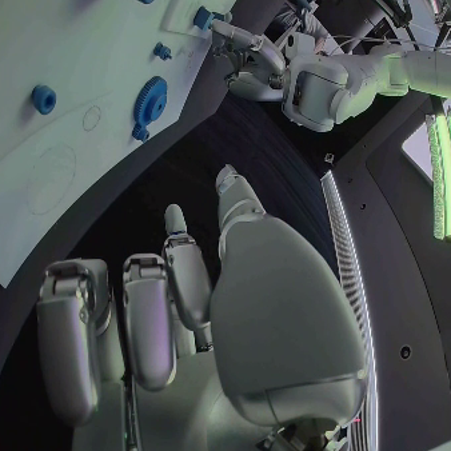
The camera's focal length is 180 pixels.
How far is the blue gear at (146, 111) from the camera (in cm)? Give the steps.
True span ≈ 7.6 cm
Edges: (134, 137), (163, 78)
Span in the image = √((163 − 134)² + (137 − 78)²) = 66 px
Depth = focal length × true span ÷ span in the image = 180 × 7.6 ÷ 66 = 20.7 cm
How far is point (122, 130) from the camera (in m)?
0.191
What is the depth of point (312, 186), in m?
2.078
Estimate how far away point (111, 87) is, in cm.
12.7
